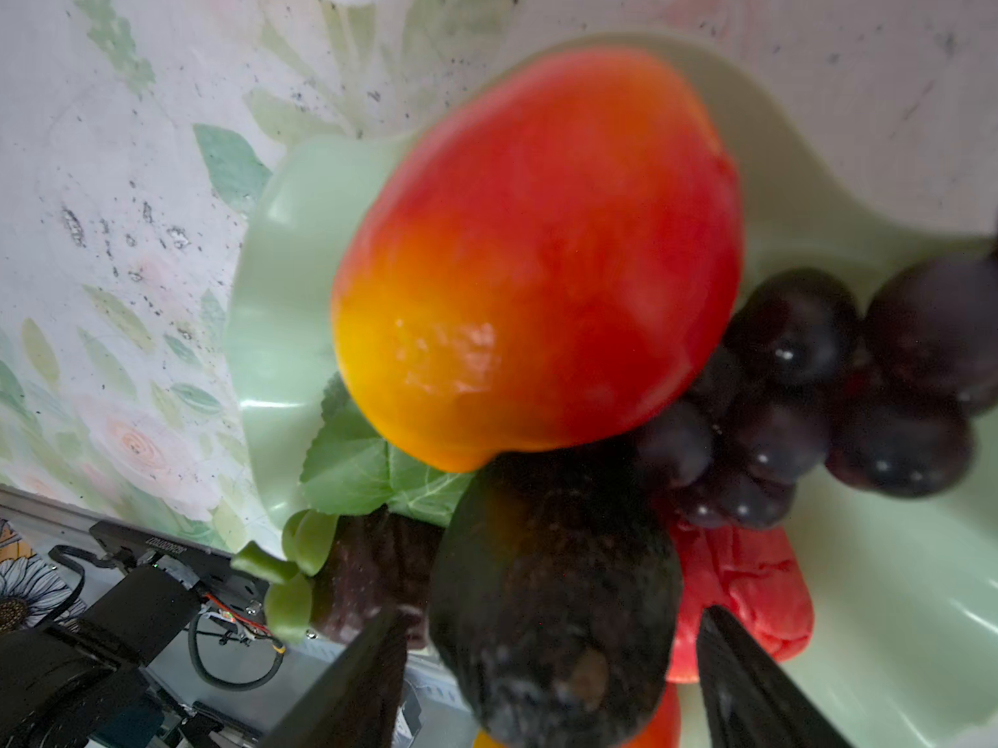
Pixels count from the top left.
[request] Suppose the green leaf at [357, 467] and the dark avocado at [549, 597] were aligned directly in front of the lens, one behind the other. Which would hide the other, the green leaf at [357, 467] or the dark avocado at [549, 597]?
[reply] The dark avocado
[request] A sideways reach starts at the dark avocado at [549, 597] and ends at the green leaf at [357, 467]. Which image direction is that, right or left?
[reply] Left
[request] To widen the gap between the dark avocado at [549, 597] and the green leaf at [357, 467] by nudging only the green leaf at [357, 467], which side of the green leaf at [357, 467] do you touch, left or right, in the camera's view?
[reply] Right
